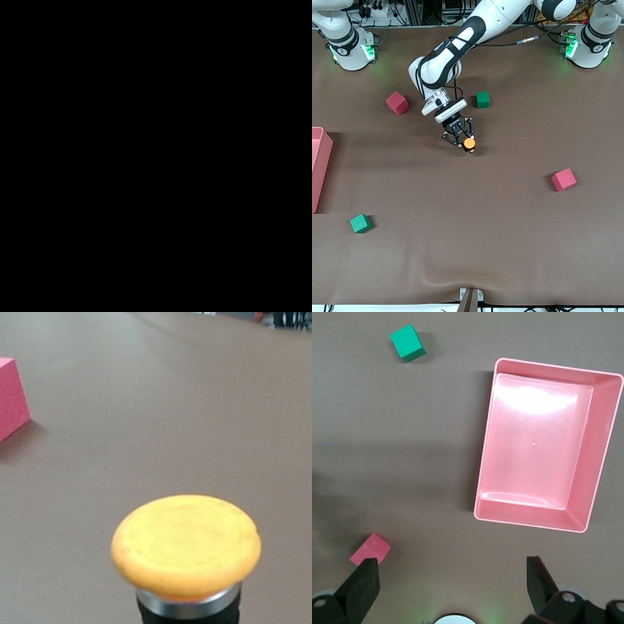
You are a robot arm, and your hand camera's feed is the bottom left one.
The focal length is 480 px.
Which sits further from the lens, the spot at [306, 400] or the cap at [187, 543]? the spot at [306, 400]
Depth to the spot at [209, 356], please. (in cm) 58.5 centimeters
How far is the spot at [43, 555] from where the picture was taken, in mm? 309 millimeters
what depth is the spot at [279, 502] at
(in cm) 32.7 centimeters
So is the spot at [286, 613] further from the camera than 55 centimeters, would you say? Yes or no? no
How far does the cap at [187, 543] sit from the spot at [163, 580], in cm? 1.2 centimeters
